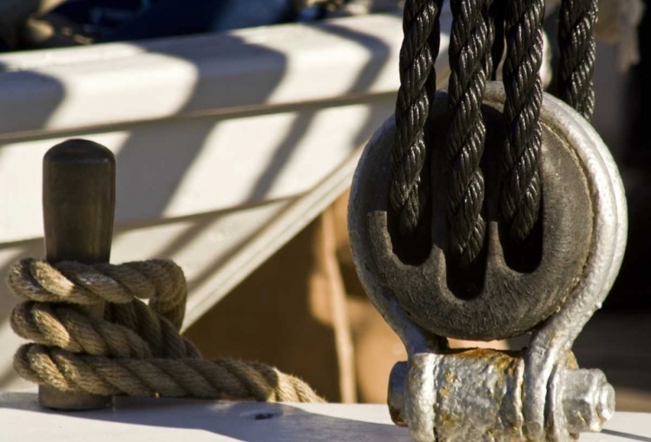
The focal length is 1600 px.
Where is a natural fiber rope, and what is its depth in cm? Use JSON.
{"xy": [125, 337], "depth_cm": 95.1}
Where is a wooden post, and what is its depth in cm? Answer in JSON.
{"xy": [77, 228], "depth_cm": 92.1}
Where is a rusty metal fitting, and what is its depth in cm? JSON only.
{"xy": [502, 294], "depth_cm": 78.0}
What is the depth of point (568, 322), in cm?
78.3
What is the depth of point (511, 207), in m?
0.777
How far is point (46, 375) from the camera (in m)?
0.924
